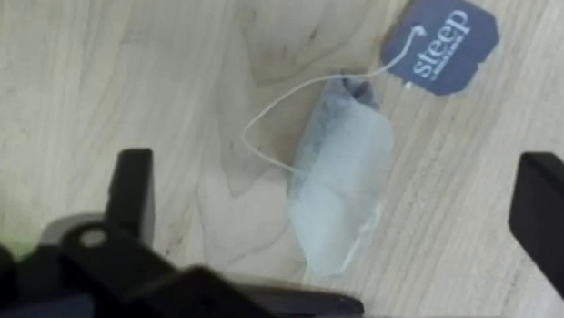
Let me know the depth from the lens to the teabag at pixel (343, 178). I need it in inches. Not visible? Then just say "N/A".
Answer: About 7.2 in.
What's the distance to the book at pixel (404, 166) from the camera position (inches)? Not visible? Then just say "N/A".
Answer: N/A
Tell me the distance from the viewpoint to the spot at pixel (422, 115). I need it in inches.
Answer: About 8.2 in.
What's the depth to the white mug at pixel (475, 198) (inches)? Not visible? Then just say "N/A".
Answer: N/A
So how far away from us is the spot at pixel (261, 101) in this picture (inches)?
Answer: About 8.1 in.
